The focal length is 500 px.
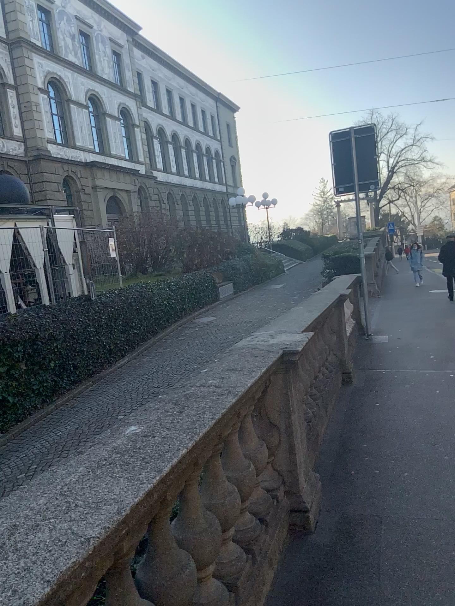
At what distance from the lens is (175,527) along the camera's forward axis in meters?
1.77

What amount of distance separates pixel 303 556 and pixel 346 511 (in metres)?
0.51

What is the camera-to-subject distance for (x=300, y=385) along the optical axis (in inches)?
141

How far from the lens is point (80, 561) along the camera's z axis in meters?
0.93

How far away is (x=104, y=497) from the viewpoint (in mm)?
1110

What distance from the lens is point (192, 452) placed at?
1.49 meters

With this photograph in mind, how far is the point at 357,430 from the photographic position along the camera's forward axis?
4.24m

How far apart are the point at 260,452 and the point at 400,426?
6.88 feet

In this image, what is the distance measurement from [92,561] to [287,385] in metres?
1.95

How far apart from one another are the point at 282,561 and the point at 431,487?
1213 millimetres

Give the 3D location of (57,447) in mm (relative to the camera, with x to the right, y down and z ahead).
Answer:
(-491, 438, 1452)

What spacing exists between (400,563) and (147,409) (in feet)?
5.42

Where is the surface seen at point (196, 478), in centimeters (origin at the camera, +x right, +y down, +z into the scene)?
(-11, 67, 186)

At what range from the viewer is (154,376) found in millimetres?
2207

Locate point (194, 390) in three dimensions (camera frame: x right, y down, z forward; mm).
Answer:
(-121, 357, 1897)

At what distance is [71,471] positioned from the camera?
4.08 feet

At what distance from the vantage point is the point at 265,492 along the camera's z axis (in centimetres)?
268
